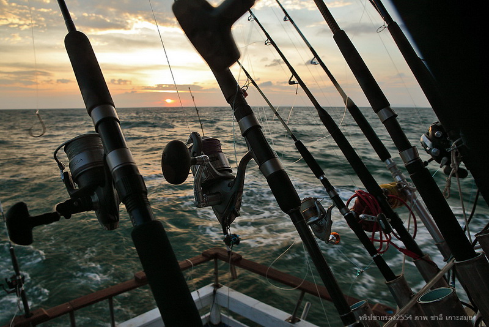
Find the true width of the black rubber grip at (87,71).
3.6 centimetres

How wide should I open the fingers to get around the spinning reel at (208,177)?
11.0 centimetres

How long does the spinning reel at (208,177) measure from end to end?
20.0 centimetres

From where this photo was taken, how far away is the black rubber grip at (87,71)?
75.4 centimetres

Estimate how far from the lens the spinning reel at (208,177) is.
91.3 centimetres

